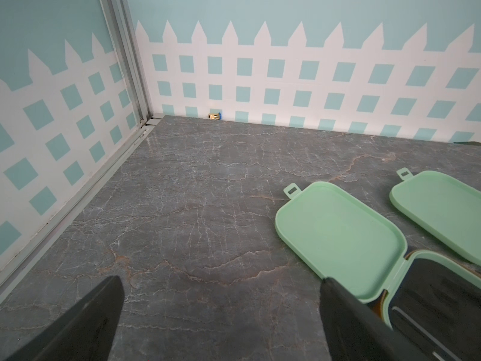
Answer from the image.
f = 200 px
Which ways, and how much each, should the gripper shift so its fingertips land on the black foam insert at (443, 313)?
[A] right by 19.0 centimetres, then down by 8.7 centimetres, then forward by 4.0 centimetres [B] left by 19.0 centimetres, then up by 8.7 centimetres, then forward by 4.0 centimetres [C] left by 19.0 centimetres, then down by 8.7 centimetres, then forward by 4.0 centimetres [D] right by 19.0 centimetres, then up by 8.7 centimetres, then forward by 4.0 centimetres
[A] right by 19.0 centimetres, then down by 8.7 centimetres, then forward by 4.0 centimetres
